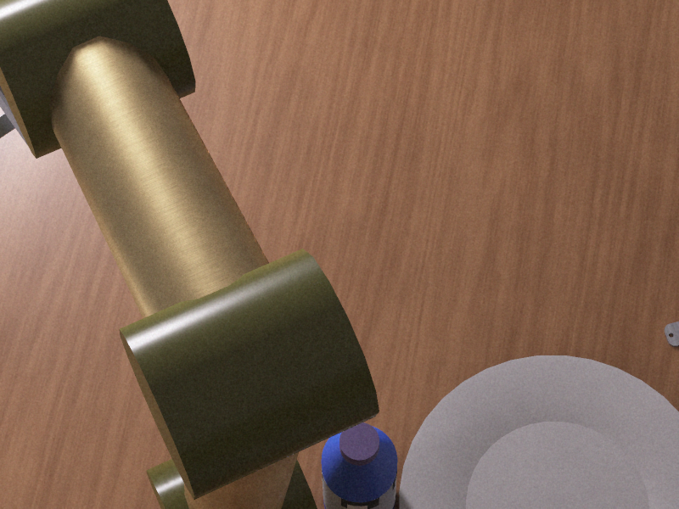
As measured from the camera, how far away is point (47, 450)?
1.588 m

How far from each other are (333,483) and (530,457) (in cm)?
19.8

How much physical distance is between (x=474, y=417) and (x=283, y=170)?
0.285 m

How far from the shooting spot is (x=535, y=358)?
5.253ft

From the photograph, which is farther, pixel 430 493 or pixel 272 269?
pixel 430 493

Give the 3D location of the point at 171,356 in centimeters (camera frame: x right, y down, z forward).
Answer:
(-7.7, 4.7, 88.3)

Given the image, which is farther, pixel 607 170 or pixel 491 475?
pixel 607 170

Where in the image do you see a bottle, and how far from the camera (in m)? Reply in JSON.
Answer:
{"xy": [359, 469], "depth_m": 1.444}

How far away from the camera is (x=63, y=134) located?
1.017 metres

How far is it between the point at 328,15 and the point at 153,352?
91.4cm

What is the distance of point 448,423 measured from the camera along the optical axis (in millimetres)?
1580

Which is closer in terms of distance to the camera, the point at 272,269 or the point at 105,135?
the point at 272,269

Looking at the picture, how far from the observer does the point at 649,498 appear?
1.561m

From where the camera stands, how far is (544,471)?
1.572 metres

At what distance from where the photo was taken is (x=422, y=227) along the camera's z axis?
1668mm

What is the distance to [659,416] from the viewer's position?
62.23 inches

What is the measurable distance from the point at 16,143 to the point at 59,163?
0.146 feet

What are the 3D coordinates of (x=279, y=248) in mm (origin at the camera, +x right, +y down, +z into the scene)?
(-52, -6, 1661)
